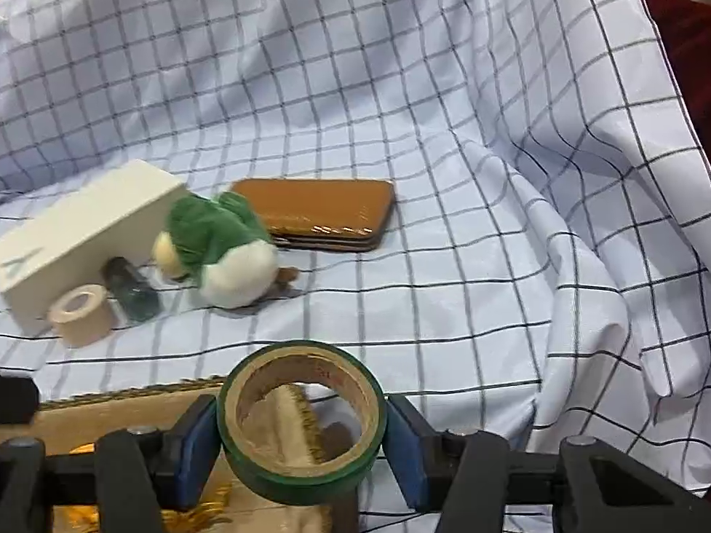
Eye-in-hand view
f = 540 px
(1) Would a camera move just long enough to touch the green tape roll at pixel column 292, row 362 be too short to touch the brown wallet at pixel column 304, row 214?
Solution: yes
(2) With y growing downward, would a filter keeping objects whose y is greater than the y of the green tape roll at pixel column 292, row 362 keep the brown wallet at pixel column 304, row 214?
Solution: no
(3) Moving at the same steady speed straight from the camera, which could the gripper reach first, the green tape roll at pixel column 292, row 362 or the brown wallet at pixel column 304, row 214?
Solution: the green tape roll
